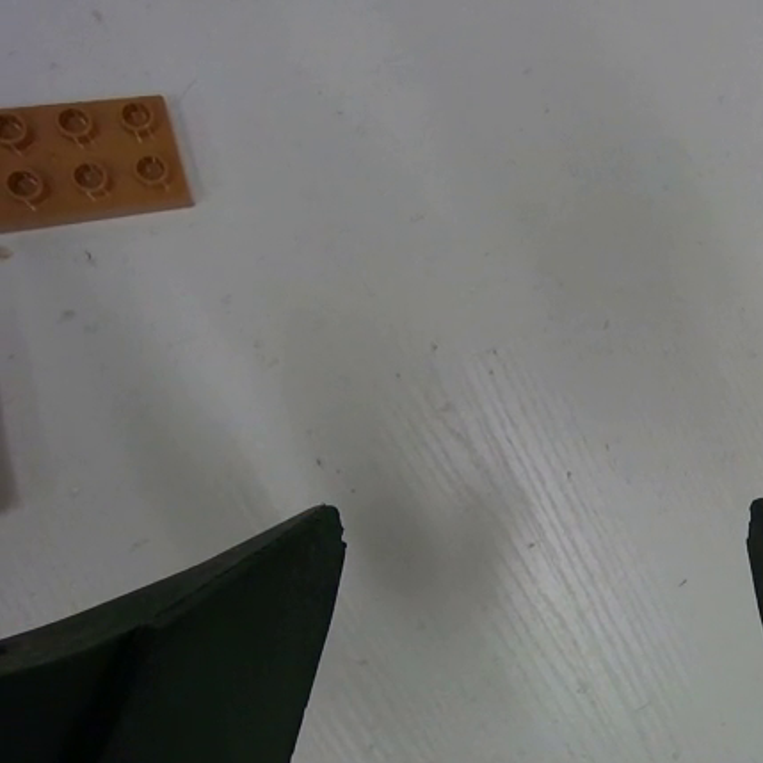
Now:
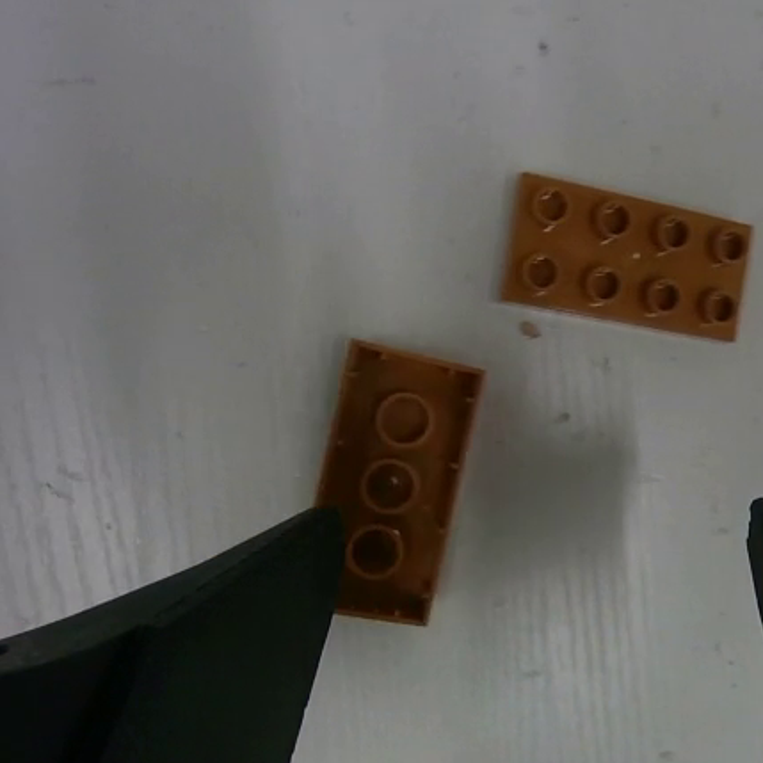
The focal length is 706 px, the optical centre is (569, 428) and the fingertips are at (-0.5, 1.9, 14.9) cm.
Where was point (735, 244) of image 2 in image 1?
[147, 115]
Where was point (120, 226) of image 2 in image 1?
out of view
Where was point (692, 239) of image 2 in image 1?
[102, 124]
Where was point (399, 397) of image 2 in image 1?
out of view
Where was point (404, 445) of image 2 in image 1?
out of view
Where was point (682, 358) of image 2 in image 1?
[160, 230]
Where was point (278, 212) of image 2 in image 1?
out of view
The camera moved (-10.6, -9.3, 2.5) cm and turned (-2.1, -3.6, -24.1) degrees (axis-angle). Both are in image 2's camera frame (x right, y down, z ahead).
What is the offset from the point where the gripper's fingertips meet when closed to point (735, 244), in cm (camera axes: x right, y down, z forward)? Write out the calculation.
In image 1: (147, 115)
Lens distortion: small
With the camera's turn undone = (147, 115) rotated by (2.1, 3.6, 24.1) degrees = (362, -42)
Parallax in x = 362 - 735 = -373 px
Pixels from centre = 362 - 569 = -207 px
Depth = (focal length · move right - pixels from centre · move ahead) / parallax = (706 · (-10.6) - (-207) · 2.5) / (-373) = (-7483.6 - (-517.5)) / (-373) = -6966.1 / (-373) = 18.7 cm
Right of the camera = (x - centre x) · depth / focal length = (735 - 569) · 18.7 / 706 = 4.4 cm
Down from the camera = (y - centre y) · depth / focal length = (244 - 428) · 18.7 / 706 = -4.9 cm
Offset = (right, down, depth) - fingertips = (4.4, -4.9, 18.7) - (-0.5, 1.9, 14.9) = (4.9, -6.8, 3.8) cm
Between the fingers? no
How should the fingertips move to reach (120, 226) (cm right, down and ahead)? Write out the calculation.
In image 1: out of view, so can't triangulate
Depth ≈ 15.5 cm
Right of the camera ≈ -10.0 cm
Down from the camera ≈ -4.5 cm
Offset = (right, down, depth) - fingertips = (-10.0, -4.5, 15.5) - (-0.5, 1.9, 14.9) = (-9.5, -6.4, 0.6) cm
Between the fingers? no
